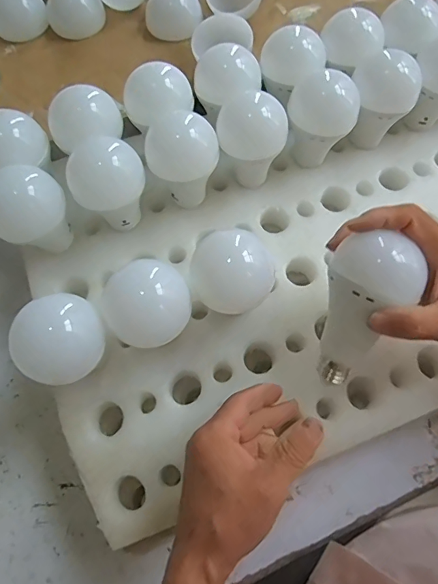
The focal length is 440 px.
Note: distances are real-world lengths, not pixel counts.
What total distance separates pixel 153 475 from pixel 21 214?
237 mm

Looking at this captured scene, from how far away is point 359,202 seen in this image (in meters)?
0.451

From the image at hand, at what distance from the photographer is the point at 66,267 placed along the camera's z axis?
0.422 metres

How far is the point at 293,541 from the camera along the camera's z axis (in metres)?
0.406

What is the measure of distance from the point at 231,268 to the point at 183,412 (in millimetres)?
133

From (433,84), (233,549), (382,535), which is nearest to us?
(233,549)

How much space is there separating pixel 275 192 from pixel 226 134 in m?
0.093

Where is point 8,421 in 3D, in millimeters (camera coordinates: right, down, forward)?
(-208, 126, 445)

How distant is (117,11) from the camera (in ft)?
1.685

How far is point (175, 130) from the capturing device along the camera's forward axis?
0.373 m

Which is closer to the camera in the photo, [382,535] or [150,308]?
[150,308]

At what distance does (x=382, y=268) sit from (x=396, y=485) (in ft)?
0.779

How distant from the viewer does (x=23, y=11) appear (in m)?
0.494

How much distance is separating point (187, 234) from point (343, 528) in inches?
12.12

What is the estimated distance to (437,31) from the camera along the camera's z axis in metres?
0.435

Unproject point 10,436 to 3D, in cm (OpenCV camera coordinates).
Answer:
(-20.3, 14.0, 43.9)

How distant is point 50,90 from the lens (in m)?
0.478

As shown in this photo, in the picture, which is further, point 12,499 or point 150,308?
point 12,499

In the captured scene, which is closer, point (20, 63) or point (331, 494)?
point (331, 494)

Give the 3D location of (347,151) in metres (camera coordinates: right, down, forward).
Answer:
(0.142, -0.156, 0.475)

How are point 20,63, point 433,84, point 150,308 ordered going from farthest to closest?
1. point 20,63
2. point 433,84
3. point 150,308

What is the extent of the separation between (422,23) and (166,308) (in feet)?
1.289

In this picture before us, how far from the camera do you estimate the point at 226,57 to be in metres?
0.410
